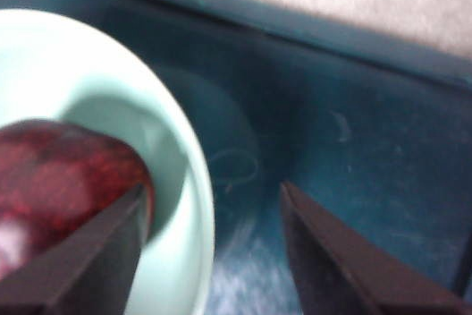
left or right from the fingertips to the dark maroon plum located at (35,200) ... left
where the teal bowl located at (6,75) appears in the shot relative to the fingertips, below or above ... above
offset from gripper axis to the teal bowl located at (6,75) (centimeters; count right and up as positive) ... -7.0, +3.0
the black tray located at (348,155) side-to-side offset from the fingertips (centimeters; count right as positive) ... +4.7
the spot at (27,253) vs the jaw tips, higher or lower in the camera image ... lower
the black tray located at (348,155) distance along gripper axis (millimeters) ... 22
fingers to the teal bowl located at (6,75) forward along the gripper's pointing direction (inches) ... 1.1
